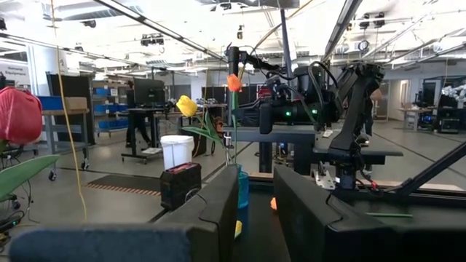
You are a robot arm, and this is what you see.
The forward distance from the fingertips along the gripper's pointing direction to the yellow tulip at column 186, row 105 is 15.6 inches.
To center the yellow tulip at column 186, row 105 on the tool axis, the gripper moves 4.5 inches to the left and 2.4 inches down.
